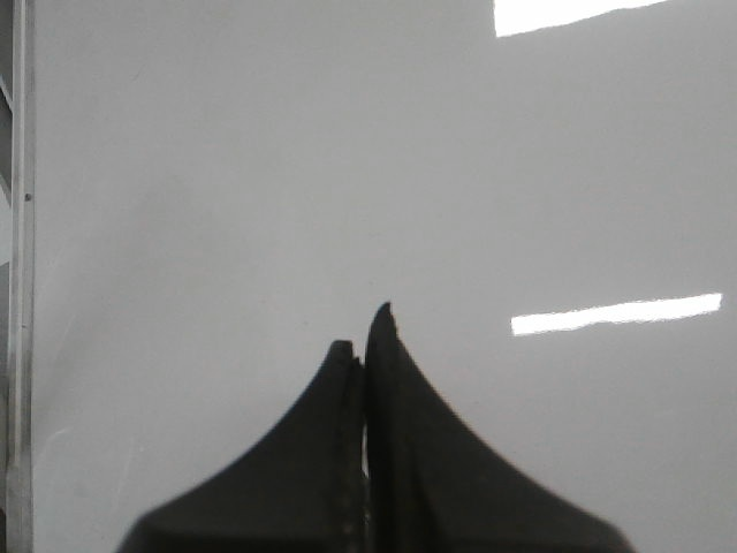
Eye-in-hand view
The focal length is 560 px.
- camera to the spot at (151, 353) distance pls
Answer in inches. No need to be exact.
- 17 inches
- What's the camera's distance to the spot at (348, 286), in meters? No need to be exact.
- 0.41 meters
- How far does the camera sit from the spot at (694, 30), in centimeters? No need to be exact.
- 40 centimeters
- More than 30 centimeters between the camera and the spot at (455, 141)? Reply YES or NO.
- YES
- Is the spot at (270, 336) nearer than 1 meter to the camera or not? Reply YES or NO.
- YES
